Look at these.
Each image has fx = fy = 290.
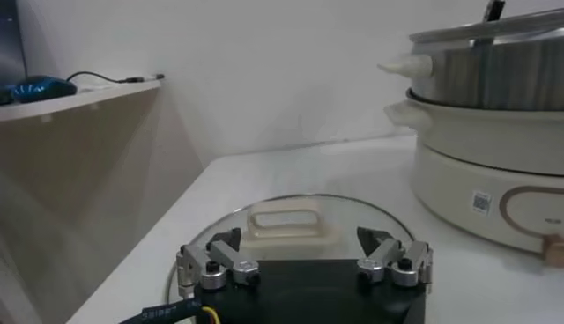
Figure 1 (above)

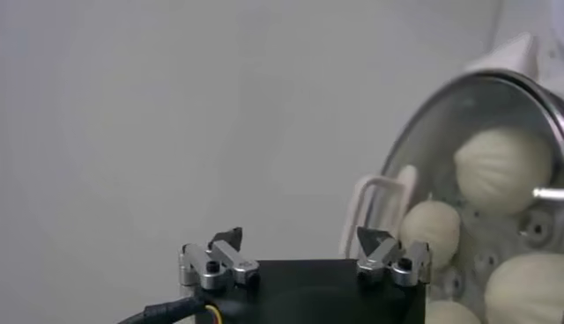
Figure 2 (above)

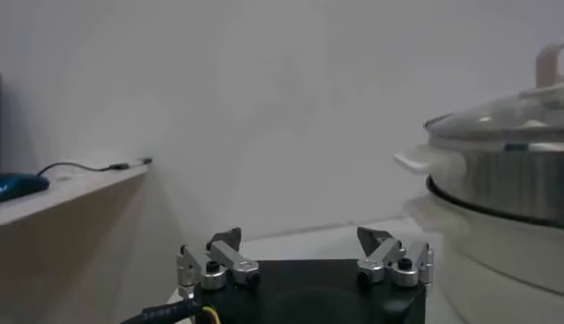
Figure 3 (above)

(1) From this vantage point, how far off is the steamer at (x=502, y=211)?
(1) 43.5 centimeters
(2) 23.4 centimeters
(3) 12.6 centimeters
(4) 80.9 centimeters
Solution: 2
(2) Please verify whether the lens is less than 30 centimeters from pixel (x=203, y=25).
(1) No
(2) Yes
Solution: 1
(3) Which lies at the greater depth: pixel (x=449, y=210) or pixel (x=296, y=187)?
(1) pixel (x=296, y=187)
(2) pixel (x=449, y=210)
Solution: 1
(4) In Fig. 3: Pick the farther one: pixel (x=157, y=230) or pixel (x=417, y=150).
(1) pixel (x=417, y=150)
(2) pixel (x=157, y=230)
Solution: 2
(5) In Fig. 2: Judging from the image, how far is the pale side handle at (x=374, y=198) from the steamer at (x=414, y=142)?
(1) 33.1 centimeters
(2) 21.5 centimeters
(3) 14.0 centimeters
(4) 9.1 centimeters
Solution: 4
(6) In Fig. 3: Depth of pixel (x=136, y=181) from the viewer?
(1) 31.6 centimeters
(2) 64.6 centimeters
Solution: 2
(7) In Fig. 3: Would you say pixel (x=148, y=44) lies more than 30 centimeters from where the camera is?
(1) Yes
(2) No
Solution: 1
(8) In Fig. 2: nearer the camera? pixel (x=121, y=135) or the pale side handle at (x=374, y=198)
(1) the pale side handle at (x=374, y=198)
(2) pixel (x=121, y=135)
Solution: 1
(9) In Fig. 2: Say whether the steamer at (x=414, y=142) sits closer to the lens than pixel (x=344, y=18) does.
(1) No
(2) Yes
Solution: 2
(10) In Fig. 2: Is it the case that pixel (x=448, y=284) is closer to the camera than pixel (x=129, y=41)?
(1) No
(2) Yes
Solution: 2
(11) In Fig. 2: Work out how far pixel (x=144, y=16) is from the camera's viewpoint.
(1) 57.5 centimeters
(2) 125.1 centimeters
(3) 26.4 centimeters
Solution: 1
